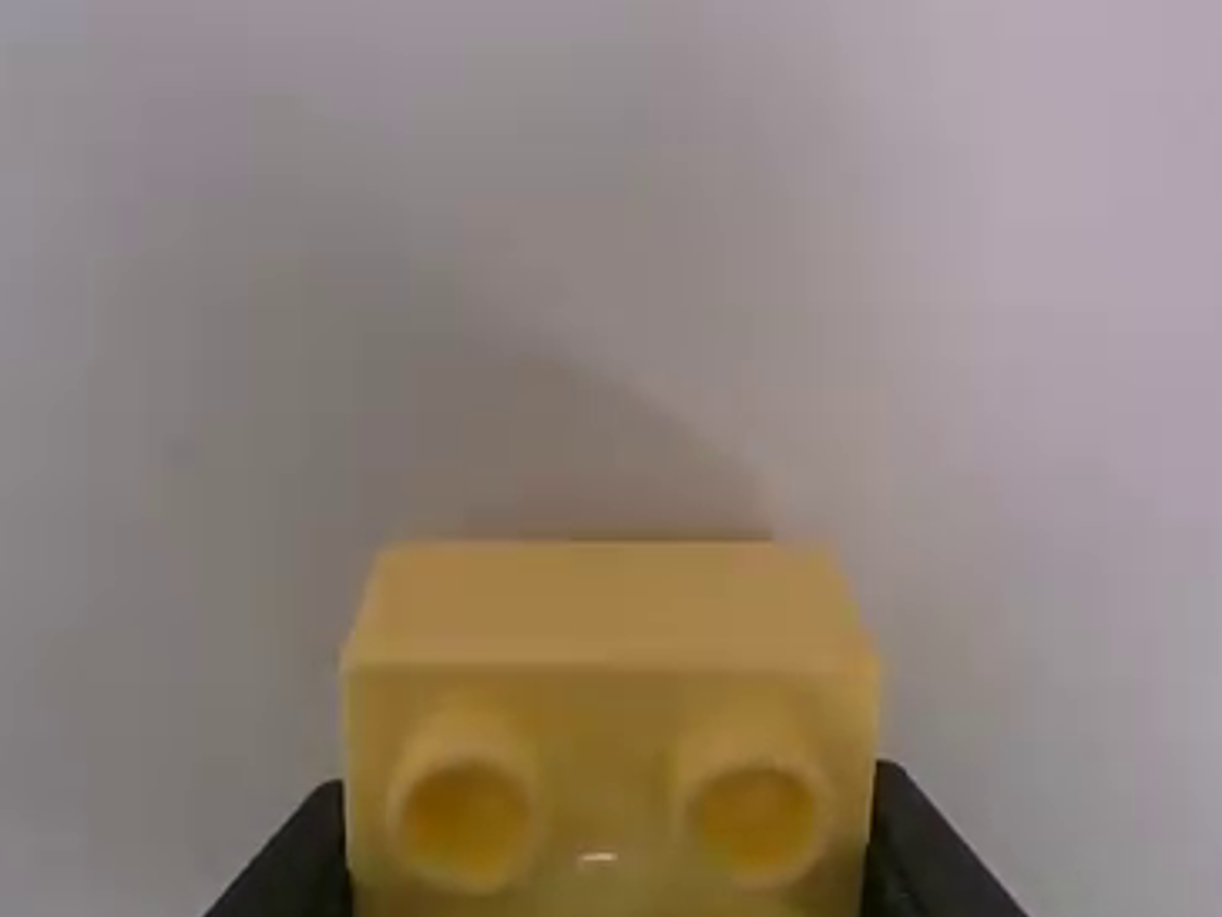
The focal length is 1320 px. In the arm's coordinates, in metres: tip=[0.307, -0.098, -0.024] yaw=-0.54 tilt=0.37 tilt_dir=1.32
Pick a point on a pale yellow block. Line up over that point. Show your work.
Pale yellow block: at (605, 680)
Where the gripper would land: (606, 847)
Offset right in the image ~ 0.001 m
Offset up in the image ~ 0.017 m
Image right, in the arm's axes = (cos(yaw), sin(yaw)) = (cos(-0.54), sin(-0.54)) = (0.858, -0.514)
Image up, in the arm's axes = (-sin(yaw), cos(yaw)) = (0.514, 0.858)
Move = offset right * image right + offset up * image up = 0.001 * (0.858, -0.514) + 0.017 * (0.514, 0.858) = (0.010, 0.014) m
Goal = tip + move = (0.307, -0.098) + (0.010, 0.014) = (0.317, -0.084) m
Distance to move = sqrt(0.010**2 + 0.014**2) = 0.017 m
Lined up already (within 0.02 m)? 0.017 < 0.02, so yes
